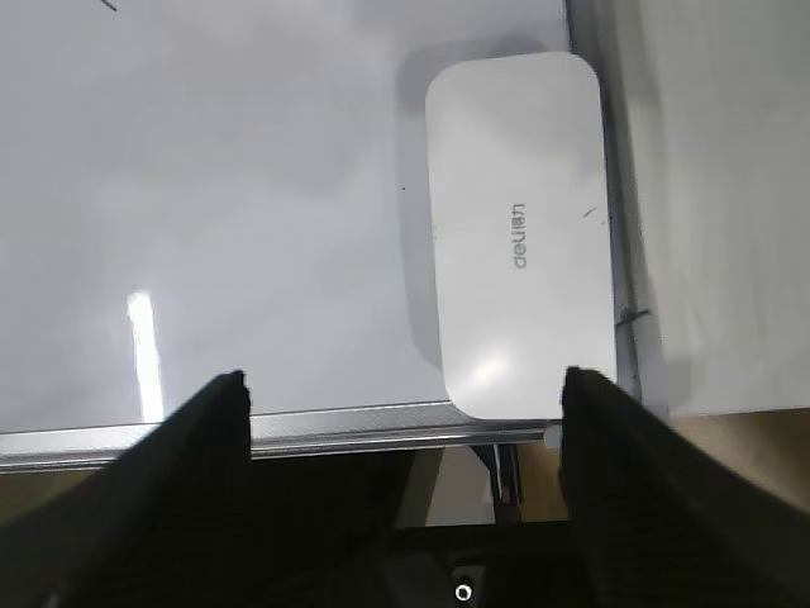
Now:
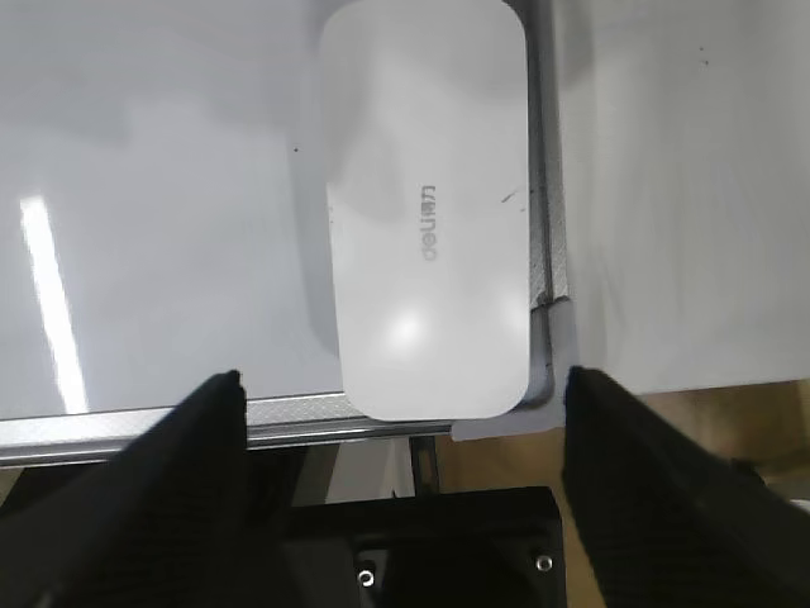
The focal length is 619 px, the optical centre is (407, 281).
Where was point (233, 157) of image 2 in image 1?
[352, 196]
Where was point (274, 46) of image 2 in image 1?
[388, 106]
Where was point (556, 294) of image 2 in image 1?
[638, 309]
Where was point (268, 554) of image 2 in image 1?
[372, 562]
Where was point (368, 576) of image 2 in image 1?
[466, 589]
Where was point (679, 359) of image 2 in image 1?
[764, 373]
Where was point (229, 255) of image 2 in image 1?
[346, 278]
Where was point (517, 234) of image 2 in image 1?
[597, 245]
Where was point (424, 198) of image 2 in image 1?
[515, 214]
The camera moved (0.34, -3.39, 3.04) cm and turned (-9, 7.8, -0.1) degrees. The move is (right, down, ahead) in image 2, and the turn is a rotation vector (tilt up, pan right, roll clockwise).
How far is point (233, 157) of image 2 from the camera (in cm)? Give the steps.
Same point in image 1: (352, 196)
Lens distortion: small
Corrected for the turn = (352, 196) rotated by (9, -7.8, 0.1) degrees = (262, 90)
Disparity in y = 90 - 157 = -67 px
Pixels from centre = 90 - 281 = -191 px
Depth = (focal length * move down - pixels from centre * move ahead) / disparity = (619 * (-3.39) - (-191) * 3.04) / (-67) = (-2098.41 - (-580.64)) / (-67) = -1517.77 / (-67) = 22.7 cm
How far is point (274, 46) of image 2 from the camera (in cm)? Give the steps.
Same point in image 1: (388, 106)
Lens distortion: small
Corrected for the turn = (388, 106) rotated by (9, -7.8, 0.1) degrees = (299, -8)
Disparity in y = -8 - 46 = -54 px
Pixels from centre = -8 - 281 = -289 px
Depth = (focal length * move down - pixels from centre * move ahead) / disparity = (619 * (-3.39) - (-289) * 3.04) / (-54) = (-2098.41 - (-878.56)) / (-54) = -1219.85 / (-54) = 22.6 cm
